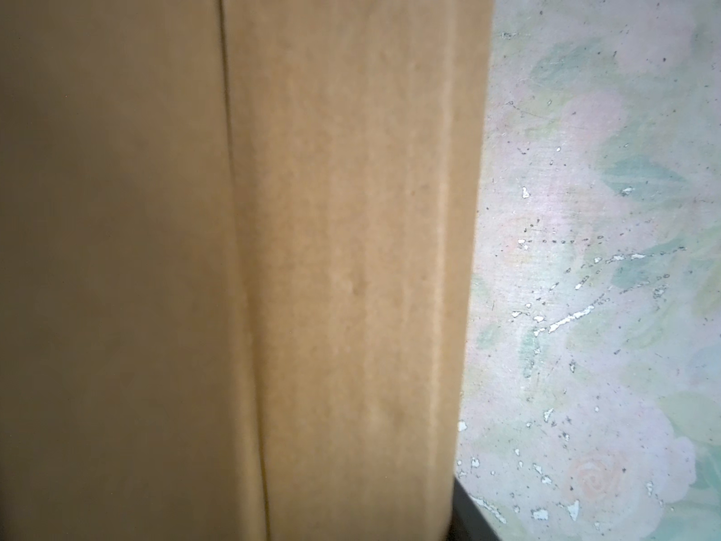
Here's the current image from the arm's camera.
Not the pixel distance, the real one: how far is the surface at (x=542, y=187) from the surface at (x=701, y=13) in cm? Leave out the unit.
12.3

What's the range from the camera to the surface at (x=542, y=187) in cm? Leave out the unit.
21.2

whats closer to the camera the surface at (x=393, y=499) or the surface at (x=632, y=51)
surface at (x=393, y=499)

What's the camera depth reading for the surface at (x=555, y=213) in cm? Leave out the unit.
21.3

